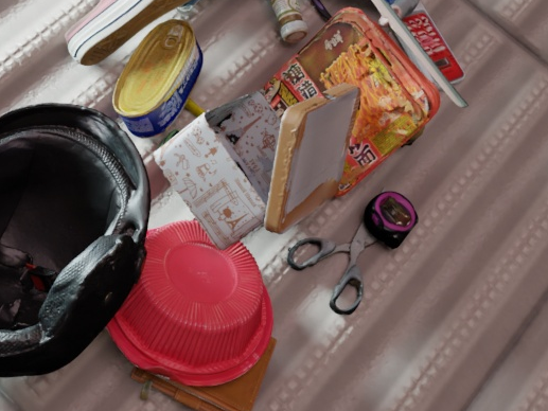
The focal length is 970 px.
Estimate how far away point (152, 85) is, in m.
1.127
